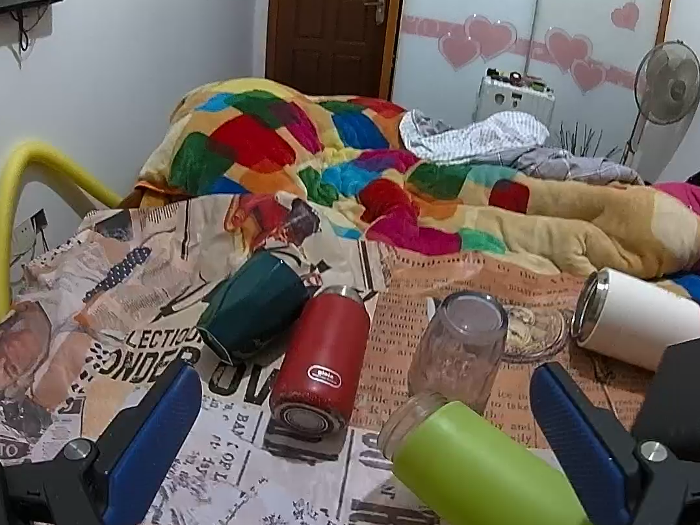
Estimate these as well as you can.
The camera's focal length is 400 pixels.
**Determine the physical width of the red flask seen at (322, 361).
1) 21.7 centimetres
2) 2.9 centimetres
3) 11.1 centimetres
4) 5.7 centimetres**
4

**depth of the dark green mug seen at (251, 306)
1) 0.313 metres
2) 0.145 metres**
1

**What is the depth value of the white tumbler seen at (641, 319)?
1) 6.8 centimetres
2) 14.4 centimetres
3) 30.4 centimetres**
3

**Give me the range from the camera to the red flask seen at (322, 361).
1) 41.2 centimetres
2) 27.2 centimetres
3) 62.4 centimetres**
2

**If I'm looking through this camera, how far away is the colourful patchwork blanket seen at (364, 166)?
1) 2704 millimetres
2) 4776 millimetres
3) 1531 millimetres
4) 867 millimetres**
4

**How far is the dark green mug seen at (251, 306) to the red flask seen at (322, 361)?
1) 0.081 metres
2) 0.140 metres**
1

